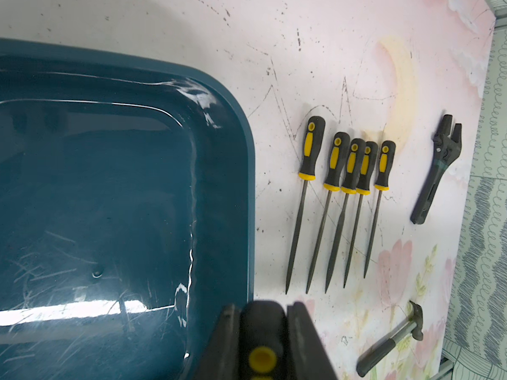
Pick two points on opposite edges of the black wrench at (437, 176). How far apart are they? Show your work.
Physical size ~ 16.3 cm
Opposite edges: (425, 220), (453, 123)
Size in pixels = sqrt((453 - 425)**2 + (220 - 123)**2) = 101 px
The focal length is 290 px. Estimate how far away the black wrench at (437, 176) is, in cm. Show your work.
Depth = focal length * physical size / size in pixels = 290 * 16.3 / 101 = 46.8 cm
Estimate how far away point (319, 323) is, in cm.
34.4
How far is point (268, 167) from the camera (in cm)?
27.6
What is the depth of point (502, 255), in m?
0.603
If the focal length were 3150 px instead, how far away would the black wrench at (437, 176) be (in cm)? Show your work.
Depth = focal length * physical size / size in pixels = 3150 * 16.3 / 101 = 508.4 cm
